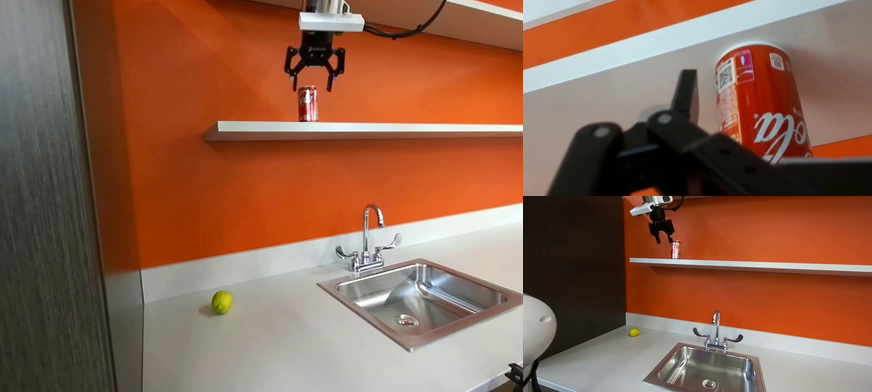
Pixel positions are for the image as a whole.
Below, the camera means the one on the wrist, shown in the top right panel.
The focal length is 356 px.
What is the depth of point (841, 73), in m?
0.284
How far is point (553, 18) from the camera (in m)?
0.742
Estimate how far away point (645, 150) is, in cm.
11.2
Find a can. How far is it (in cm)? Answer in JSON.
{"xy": [759, 93], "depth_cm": 22.2}
